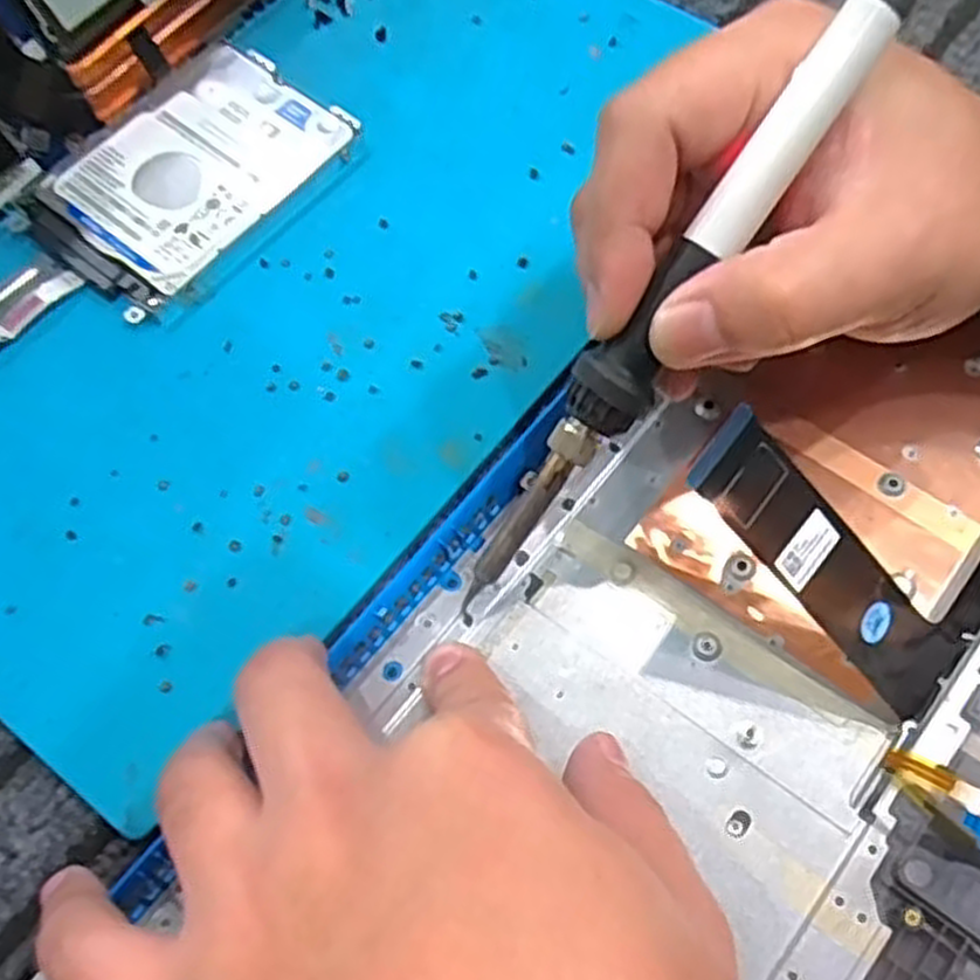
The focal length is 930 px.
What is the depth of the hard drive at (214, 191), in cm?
33.4
